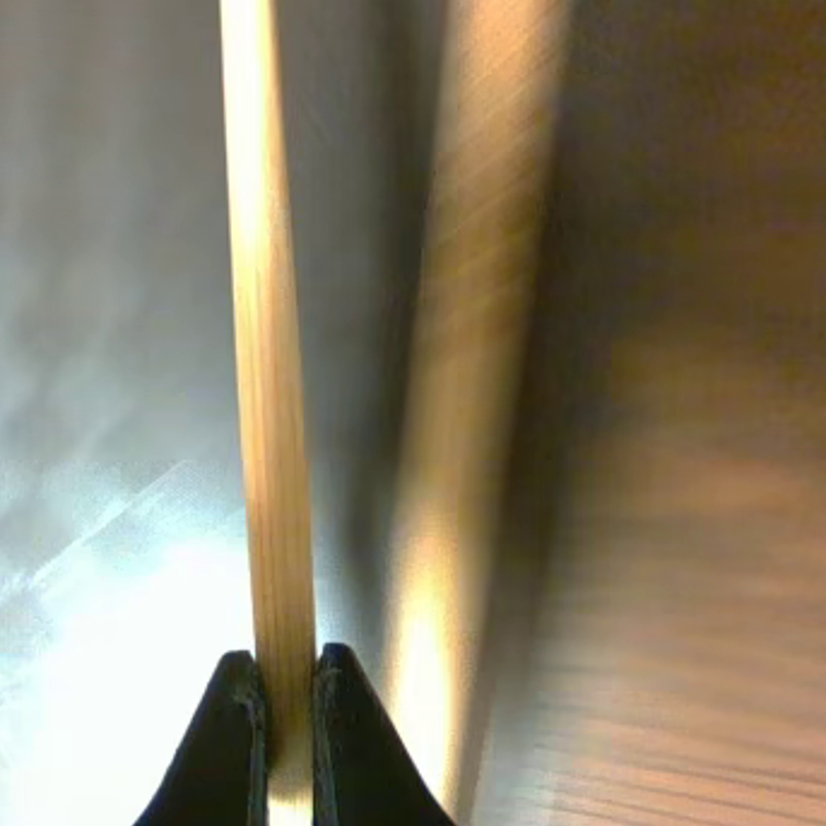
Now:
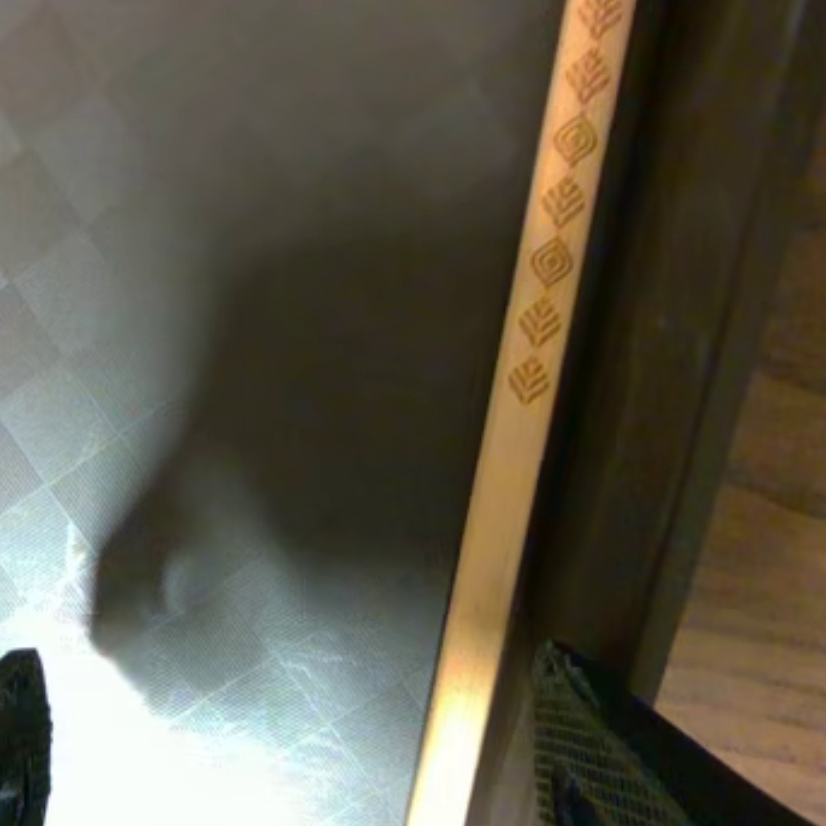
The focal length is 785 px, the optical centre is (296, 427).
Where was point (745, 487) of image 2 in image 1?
[660, 429]
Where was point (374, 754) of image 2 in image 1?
hidden
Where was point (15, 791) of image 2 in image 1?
on the gripper
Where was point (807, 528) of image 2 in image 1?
[718, 462]
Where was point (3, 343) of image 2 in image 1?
[52, 340]
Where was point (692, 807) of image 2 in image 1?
on the gripper
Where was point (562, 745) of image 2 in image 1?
on the gripper
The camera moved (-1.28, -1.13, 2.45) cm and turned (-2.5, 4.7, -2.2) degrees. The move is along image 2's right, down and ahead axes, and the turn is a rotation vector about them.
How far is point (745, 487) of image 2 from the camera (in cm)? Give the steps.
In image 1: (660, 429)
Lens distortion: small
With the camera's turn undone = (660, 429) rotated by (2.5, -4.7, 2.2) degrees = (585, 408)
Parallax in x = 585 − 745 = -160 px
Pixels from centre = 585 − 296 = 289 px
Depth = (focal length × move right − pixels from centre × move ahead) / parallax = (785 × (-1.28) − 289 × 2.45) / (-160) = (-1004.8 − 708.05) / (-160) = -1712.85 / (-160) = 10.7 cm
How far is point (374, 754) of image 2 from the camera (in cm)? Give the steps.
In image 1: hidden, so can't triangulate
Depth ≈ 11.4 cm
